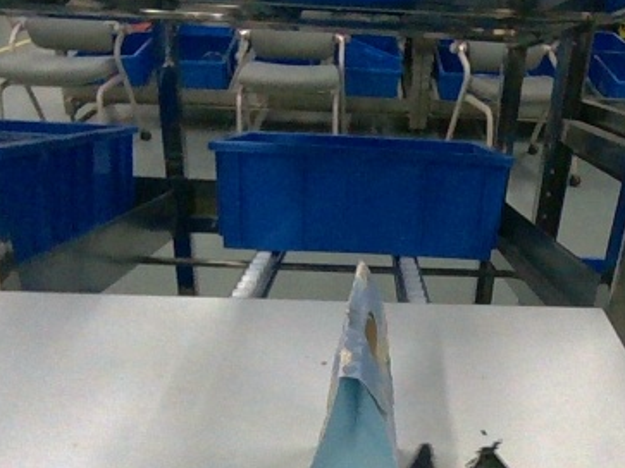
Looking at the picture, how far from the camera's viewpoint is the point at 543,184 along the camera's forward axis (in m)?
1.286

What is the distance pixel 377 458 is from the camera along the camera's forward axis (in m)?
0.336

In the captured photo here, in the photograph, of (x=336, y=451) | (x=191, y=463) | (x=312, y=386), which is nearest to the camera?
(x=336, y=451)

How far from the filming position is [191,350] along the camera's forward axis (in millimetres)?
618

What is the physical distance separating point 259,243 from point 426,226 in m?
0.265

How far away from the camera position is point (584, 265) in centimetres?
84.1

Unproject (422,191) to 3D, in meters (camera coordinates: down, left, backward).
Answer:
(-0.064, -0.171, -1.069)

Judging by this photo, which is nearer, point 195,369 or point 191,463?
point 191,463

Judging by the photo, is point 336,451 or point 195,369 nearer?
point 336,451

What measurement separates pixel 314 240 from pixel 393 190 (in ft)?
0.487

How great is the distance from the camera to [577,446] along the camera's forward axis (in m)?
0.489

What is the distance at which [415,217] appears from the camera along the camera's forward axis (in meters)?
1.081

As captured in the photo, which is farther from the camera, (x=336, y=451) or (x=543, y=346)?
(x=543, y=346)

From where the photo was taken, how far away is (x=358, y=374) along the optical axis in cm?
32.0

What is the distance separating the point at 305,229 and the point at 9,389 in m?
0.594

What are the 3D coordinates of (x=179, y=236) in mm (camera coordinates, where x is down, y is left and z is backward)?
(8, 256, -1409)

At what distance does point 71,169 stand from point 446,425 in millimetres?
787

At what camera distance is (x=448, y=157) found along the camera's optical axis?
1.050m

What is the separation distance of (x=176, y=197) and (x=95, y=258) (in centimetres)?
38.0

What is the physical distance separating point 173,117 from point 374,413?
3.608 feet

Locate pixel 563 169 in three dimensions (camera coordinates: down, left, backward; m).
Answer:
(-0.121, -0.466, -1.257)

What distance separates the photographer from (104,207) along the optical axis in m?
1.244

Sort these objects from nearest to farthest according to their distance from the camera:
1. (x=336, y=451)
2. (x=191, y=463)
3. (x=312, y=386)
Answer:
(x=336, y=451)
(x=191, y=463)
(x=312, y=386)
